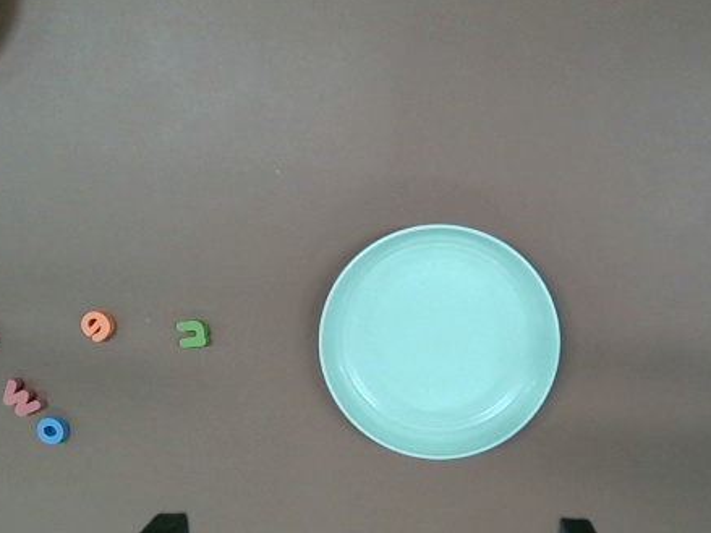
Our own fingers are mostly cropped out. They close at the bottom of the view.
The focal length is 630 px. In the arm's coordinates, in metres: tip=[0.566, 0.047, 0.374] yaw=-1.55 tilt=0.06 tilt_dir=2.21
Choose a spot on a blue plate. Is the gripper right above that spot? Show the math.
Blue plate: at (439, 329)
Going straight down, the gripper lands at: (425, 308)
Gap right in the image ≈ 0.012 m
Gap up in the image ≈ -0.018 m
Image right, in the arm's axes = (cos(yaw), sin(yaw)) = (cos(-1.55), sin(-1.55)) = (0.021, -1.000)
Image up, in the arm's axes = (-sin(yaw), cos(yaw)) = (1.000, 0.021)
Move = gap right × image right + gap up × image up = 0.012 × (0.021, -1.000) + (-0.018) × (1.000, 0.021) = (-0.018, -0.012) m
Goal = tip + move = (0.566, 0.047) + (-0.018, -0.012) = (0.548, 0.035) m
Length of the move = √((-0.018)² + (-0.012)²) = 0.022 m
Lined up (within 0.02 m)? 0.022 ≥ 0.02, so no
